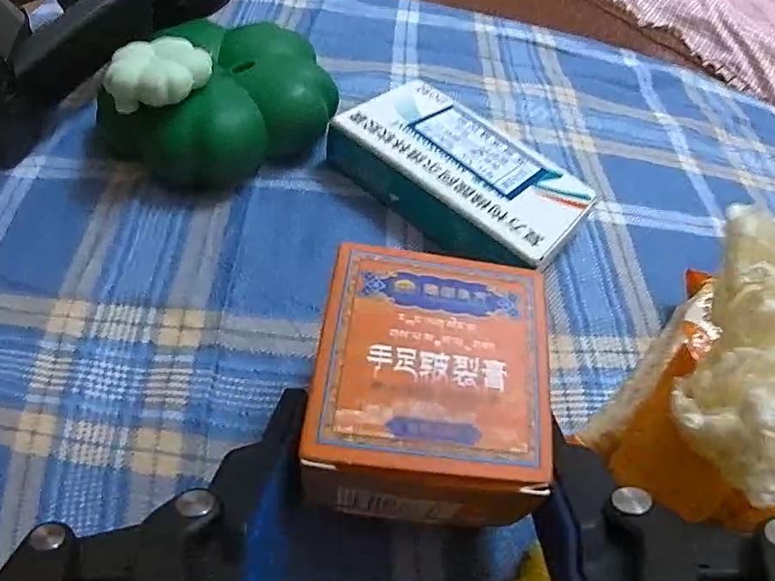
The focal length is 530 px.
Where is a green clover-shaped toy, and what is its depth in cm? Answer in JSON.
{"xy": [222, 110], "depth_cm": 16.1}
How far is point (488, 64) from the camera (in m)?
0.265
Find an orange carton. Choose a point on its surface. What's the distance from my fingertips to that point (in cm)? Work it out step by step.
Where the fingertips would meet: at (418, 405), depth ~ 13.1 cm
Orange carton: at (432, 366), depth ~ 9.2 cm
Forward = object depth - fingertip depth = 9.2 - 13.1 = -3.9 cm
Right of the fingertips ~ 0.3 cm
Down from the fingertips ~ -1.7 cm
Distance = sqrt(forward**2 + right**2 + down**2) = sqrt((-3.9)**2 + 0.3**2 + (-1.7)**2) = 4.3 cm
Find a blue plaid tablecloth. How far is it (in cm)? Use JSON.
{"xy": [43, 319], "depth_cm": 12.9}
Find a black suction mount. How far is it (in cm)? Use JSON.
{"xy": [85, 16], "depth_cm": 16.0}
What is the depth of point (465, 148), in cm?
18.1
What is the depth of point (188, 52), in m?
0.159
